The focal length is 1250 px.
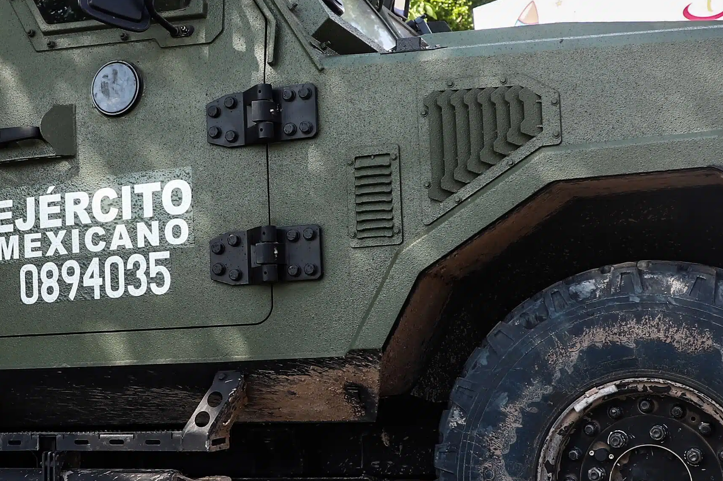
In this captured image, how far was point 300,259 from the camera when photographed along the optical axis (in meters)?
3.44

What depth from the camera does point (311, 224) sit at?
136 inches

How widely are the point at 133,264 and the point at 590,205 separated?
1311 millimetres

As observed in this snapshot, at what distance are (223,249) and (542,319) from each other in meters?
0.93

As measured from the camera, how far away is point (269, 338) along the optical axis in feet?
11.4

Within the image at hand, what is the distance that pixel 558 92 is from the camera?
10.5 feet

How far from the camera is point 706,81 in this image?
3106 mm

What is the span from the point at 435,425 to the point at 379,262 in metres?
0.78

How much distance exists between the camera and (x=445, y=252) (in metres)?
3.24

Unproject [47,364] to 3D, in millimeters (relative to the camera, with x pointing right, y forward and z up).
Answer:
(-953, 3706, -378)

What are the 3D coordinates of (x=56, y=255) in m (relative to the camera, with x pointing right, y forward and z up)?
(-0.93, 3.74, -0.04)

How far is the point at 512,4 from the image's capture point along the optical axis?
16155 millimetres

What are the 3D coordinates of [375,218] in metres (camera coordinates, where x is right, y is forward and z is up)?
(0.04, 3.39, 0.06)

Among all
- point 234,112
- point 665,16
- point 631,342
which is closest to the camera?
point 631,342

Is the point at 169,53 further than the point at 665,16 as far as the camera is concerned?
No

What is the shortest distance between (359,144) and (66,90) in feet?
3.28

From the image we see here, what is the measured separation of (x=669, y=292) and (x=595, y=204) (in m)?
0.40

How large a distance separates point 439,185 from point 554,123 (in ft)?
1.10

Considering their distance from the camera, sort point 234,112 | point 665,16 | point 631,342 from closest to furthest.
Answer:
point 631,342, point 234,112, point 665,16

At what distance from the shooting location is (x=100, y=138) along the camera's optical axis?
3725 mm

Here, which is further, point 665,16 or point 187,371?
point 665,16

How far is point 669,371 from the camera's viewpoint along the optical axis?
299cm
